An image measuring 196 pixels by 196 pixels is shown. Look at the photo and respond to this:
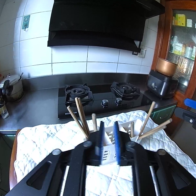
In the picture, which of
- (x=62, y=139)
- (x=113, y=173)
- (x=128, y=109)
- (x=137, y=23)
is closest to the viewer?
(x=113, y=173)

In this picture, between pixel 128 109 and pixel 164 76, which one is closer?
pixel 128 109

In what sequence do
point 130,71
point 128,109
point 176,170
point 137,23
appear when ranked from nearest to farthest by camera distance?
point 176,170, point 128,109, point 137,23, point 130,71

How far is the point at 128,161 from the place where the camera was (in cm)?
6.5

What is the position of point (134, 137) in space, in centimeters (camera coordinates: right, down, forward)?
(10.3, 11.3, 25.7)

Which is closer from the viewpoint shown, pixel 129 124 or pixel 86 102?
pixel 129 124

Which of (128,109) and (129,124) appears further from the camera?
(128,109)

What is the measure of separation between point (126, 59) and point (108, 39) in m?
0.325

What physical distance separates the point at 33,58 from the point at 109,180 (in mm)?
987

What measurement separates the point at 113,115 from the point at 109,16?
2.622 ft

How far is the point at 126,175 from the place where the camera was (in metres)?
0.260

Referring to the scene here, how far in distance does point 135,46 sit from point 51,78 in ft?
2.884

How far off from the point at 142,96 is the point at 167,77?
30.1 cm

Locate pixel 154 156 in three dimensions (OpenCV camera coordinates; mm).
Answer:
(44, 48, 62)

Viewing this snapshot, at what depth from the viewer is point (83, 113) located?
0.797ft

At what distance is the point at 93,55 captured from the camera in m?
0.883

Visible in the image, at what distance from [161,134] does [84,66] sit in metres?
0.833

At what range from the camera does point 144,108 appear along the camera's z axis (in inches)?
27.17

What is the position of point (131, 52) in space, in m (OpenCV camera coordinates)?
(0.358, -0.502, 0.981)

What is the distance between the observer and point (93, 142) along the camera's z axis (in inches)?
3.39

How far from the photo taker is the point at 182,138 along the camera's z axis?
3.895ft

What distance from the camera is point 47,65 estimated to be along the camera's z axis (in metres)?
0.791

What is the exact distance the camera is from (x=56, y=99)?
706mm
